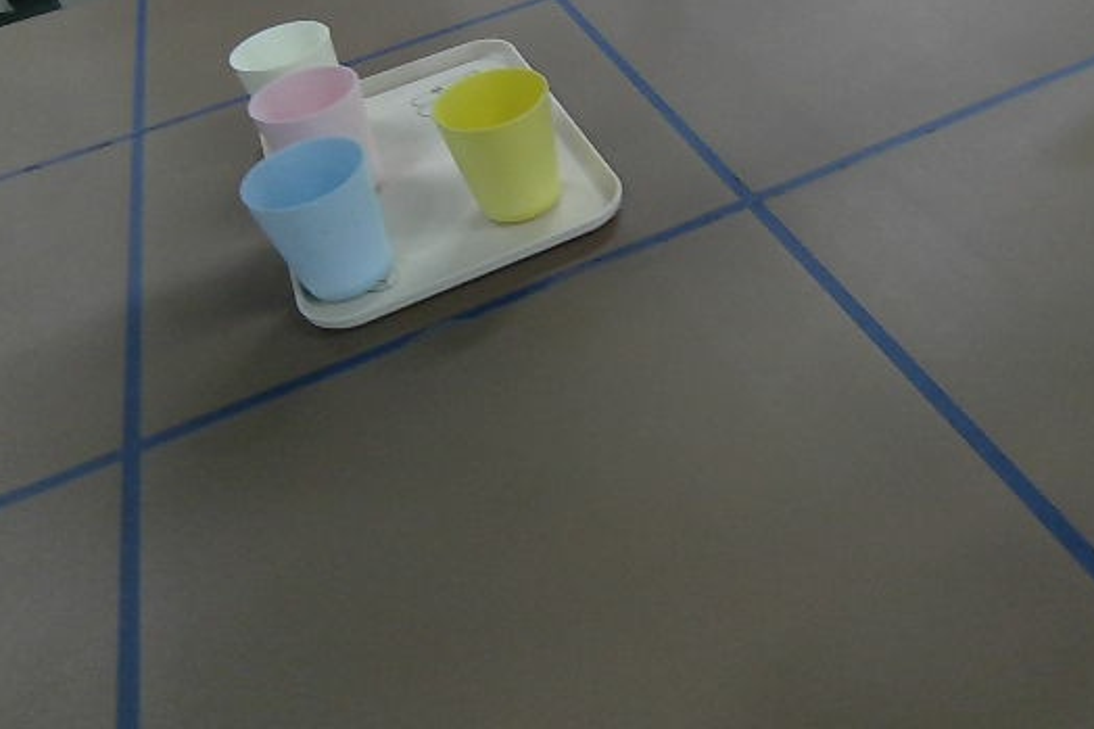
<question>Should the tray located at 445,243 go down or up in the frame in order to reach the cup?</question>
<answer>up</answer>
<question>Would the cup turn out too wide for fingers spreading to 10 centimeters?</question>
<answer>no</answer>
